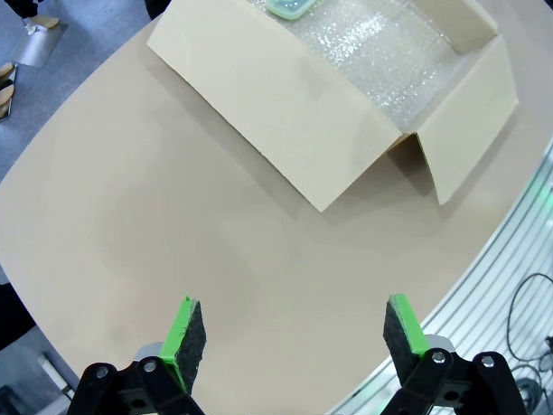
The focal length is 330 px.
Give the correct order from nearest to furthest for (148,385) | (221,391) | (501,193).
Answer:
(148,385)
(221,391)
(501,193)

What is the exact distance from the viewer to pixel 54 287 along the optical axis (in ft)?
1.279

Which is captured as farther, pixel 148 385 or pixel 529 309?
pixel 529 309

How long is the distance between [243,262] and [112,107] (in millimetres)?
290

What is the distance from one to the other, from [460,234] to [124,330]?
0.479 metres

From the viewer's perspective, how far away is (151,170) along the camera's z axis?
1.341 ft

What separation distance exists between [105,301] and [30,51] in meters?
2.039

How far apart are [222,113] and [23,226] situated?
35.5cm

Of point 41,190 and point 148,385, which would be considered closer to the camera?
point 148,385

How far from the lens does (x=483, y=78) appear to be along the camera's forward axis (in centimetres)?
33.2

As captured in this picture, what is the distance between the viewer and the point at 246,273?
39.7 cm

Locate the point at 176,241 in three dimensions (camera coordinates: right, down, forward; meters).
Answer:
(-0.126, 0.043, 0.400)

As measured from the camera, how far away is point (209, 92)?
0.384 metres

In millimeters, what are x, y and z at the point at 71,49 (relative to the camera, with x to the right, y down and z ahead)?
(-1187, -923, 1481)

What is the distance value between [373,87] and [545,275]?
1.892ft

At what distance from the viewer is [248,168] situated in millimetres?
411

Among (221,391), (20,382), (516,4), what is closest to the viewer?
(221,391)

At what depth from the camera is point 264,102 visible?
14.26 inches

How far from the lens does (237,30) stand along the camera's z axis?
0.347 meters

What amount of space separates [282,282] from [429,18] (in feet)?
1.500

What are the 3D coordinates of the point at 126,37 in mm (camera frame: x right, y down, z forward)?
(-810, -923, 1482)

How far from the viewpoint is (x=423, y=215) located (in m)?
0.408

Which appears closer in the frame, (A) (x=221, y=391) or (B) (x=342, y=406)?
(A) (x=221, y=391)
